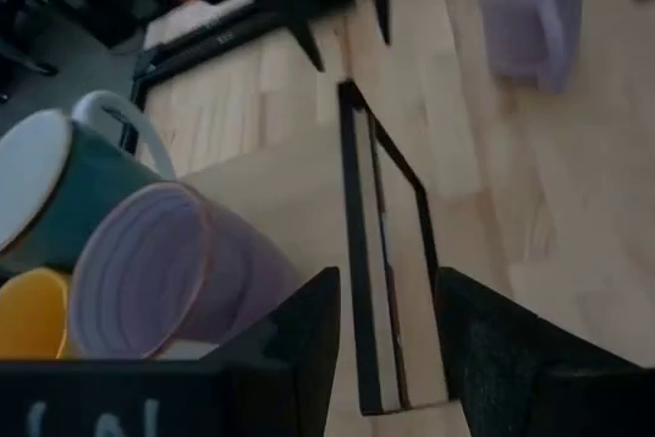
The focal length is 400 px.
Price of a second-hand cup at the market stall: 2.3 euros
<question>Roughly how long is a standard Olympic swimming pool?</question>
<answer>A standard Olympic swimming pool is 50 metres long.</answer>
<question>Is the blurry lavender mug at <529, 36> still farther away than 720mm along the line the tool tip is pointing?</question>
<answer>No</answer>
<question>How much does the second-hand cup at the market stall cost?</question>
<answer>The second-hand cup costs 2.3 euros.</answer>
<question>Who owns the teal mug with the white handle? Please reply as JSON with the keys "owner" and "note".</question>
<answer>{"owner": null, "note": "The photo doesn't show who owns the mug, so I can't tell."}</answer>
<question>If the end effector should aim straight at the blurry lavender mug at <529, 36>, what in-plane move is needed, in mm?</question>
<answer>146mm right / 91mm up</answer>
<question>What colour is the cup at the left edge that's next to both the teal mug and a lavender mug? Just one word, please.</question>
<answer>Yellow</answer>
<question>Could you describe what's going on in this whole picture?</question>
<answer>A slightly blurry, dim view looks down on a pale wooden surface, with black gripper jaws along the bottom edge. Teal, lavender and yellow cups are grouped at the left, and another lavender mug stands at the upper right. Between the jaws is a narrow, black-edged rectangular object.</answer>
